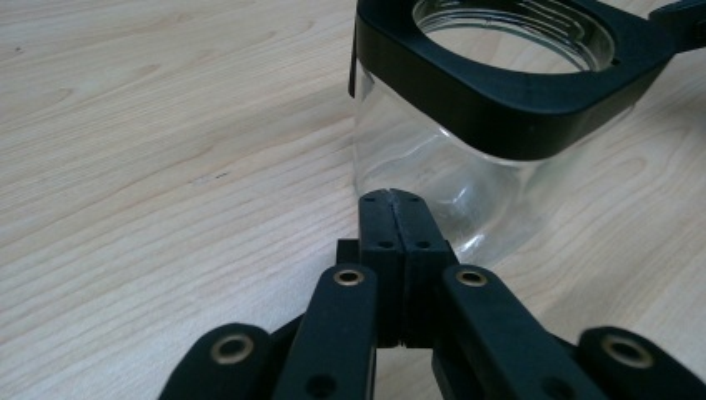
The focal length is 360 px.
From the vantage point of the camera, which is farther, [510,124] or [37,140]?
[37,140]

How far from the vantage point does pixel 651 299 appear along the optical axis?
0.140 metres

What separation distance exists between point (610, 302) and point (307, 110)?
0.561 ft

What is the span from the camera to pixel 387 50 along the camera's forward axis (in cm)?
10.0

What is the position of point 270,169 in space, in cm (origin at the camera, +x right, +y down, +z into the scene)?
(-4.1, -1.6, 17.7)

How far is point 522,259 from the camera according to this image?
0.149m

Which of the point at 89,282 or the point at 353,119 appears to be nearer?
the point at 89,282

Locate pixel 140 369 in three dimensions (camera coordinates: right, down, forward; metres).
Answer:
(-0.071, 0.055, 0.118)

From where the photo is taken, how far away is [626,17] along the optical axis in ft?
0.352

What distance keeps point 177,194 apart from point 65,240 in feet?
0.152

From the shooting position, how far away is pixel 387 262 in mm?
80

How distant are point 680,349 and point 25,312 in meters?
0.235

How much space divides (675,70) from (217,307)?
1.076ft

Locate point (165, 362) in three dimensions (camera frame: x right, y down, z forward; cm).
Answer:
(-6.3, 5.4, 11.9)

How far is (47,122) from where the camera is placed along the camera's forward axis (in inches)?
7.61

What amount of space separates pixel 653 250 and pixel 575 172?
0.049m

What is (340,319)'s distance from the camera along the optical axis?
6.1 cm

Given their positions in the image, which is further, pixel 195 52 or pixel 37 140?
pixel 195 52

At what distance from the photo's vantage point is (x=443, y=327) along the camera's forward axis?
0.074 metres

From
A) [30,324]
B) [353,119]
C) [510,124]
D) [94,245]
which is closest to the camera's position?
[510,124]

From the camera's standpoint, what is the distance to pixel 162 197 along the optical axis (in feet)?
0.536

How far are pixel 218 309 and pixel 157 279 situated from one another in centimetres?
2.9

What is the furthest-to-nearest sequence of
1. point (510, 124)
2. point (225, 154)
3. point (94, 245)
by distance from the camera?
point (225, 154), point (94, 245), point (510, 124)
